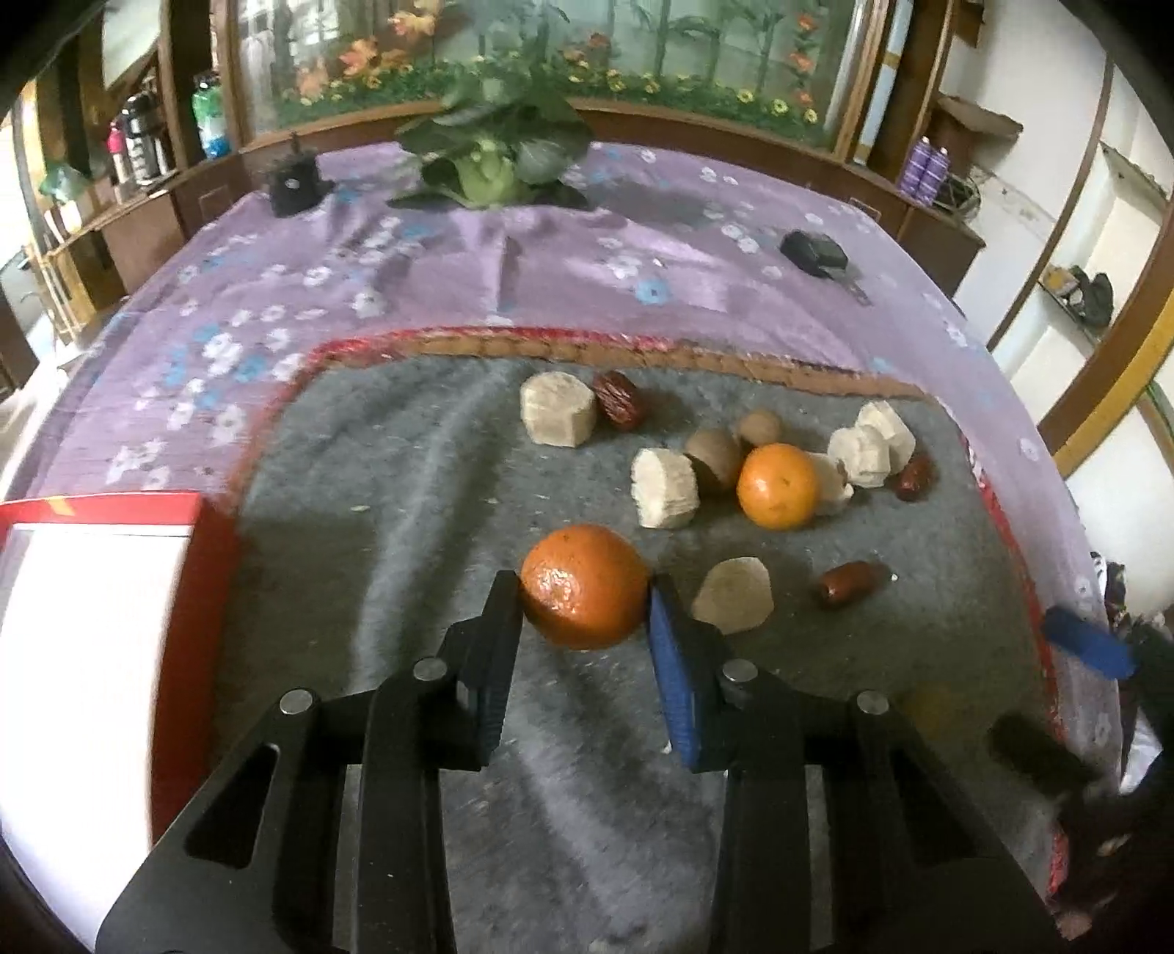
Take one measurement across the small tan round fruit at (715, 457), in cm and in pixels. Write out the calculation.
Real span ≈ 2.5 cm
Endpoints: (704, 429), (729, 491)
Span in the image = √((729 − 704)² + (491 − 429)²) = 67 px
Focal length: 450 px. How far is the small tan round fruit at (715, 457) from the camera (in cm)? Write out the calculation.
Distance = focal length × real span ÷ span in the image = 450 × 2.5 ÷ 67 = 16.8 cm
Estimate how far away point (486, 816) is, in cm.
10.2
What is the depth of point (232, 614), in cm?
12.3
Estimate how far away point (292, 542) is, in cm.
14.5
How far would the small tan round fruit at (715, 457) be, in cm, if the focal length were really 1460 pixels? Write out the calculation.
Distance = focal length × real span ÷ span in the image = 1460 × 2.5 ÷ 67 = 54.5 cm
